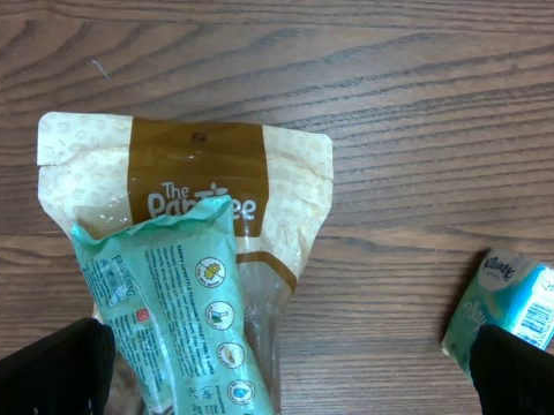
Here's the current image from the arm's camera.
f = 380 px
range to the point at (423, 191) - 23.2 centimetres
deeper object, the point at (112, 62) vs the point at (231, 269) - The point at (112, 62)
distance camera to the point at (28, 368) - 7.0 centimetres
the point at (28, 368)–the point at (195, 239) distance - 8.9 centimetres
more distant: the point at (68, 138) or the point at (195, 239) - The point at (68, 138)
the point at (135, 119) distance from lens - 19.7 centimetres
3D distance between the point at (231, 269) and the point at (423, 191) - 13.8 centimetres
